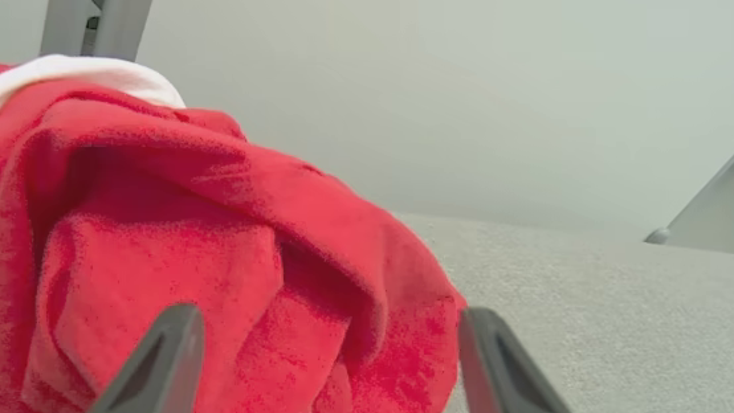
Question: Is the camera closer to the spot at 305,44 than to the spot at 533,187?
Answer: Yes.

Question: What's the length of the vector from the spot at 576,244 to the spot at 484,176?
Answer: 30.8 cm

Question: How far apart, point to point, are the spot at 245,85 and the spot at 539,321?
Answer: About 37.6 cm apart.

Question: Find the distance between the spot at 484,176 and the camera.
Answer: Depth: 89.7 cm.

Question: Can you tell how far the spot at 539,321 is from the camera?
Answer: Depth: 43.9 cm.

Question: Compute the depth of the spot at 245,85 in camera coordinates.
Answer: The depth is 65.5 cm.

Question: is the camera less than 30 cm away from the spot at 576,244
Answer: No.

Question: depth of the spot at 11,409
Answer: Estimated at 16.1 cm.

